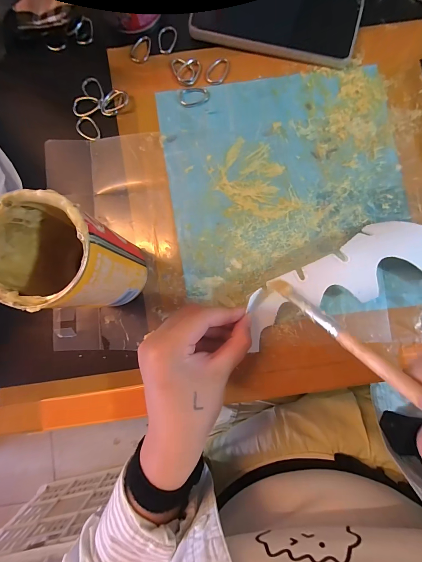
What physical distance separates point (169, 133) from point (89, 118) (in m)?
0.083

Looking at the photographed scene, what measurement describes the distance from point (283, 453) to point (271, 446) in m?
0.015

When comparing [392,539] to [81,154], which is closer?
[392,539]

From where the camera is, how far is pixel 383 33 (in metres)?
0.278

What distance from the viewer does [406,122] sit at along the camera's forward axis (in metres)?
0.269

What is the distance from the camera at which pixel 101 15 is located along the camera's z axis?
0.932 feet

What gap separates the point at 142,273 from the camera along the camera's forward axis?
23.9cm

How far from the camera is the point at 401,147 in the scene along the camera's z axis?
26.8cm

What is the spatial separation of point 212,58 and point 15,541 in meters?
1.184

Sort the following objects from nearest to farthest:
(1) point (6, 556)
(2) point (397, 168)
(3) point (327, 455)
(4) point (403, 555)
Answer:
(4) point (403, 555), (2) point (397, 168), (3) point (327, 455), (1) point (6, 556)

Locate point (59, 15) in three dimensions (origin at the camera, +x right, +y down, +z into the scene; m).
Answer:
(-0.144, -0.252, 0.262)

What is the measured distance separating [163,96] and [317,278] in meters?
0.232

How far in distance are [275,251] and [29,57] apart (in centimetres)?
31.9

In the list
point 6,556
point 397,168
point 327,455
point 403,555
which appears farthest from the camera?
point 6,556

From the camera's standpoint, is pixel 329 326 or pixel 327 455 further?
pixel 327 455

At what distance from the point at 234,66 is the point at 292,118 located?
7.9cm

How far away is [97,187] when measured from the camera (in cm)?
27.0

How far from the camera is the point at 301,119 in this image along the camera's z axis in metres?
0.271

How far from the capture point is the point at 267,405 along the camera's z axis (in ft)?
1.231

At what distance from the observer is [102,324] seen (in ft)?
0.853

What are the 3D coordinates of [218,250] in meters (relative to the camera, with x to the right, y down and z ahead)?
(0.007, -0.029, 0.263)

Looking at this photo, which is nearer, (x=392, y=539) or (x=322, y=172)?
(x=392, y=539)

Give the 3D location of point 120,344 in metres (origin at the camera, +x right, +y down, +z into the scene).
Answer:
(-0.085, 0.059, 0.258)
